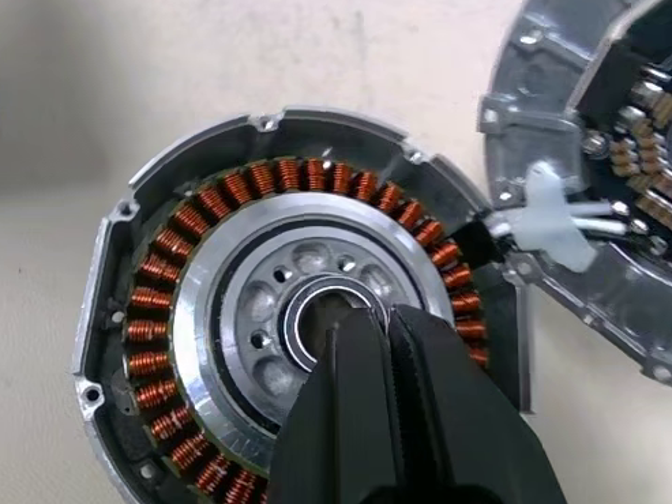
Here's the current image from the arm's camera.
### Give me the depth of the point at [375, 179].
12.3 centimeters

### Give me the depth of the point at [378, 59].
16.0 centimeters

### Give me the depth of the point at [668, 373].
10.6 centimeters

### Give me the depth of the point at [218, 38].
14.5 centimeters

